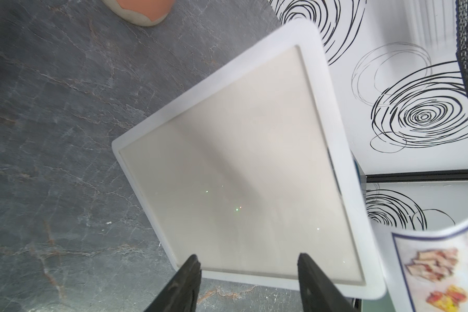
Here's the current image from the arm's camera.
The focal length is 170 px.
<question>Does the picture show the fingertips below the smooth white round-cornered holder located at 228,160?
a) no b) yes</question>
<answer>b</answer>
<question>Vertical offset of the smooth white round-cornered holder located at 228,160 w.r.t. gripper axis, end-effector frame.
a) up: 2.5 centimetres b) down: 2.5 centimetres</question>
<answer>a</answer>
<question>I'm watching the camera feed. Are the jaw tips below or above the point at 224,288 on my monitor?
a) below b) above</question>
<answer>b</answer>
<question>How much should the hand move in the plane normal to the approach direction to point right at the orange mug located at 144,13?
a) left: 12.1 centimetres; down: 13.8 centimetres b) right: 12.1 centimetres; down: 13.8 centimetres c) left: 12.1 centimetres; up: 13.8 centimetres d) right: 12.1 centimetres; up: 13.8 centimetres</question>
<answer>c</answer>
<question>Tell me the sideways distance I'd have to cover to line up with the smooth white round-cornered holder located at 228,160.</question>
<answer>Left: 1.5 centimetres</answer>
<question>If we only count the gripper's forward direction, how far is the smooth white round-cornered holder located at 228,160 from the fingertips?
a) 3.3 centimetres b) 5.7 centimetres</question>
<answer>b</answer>
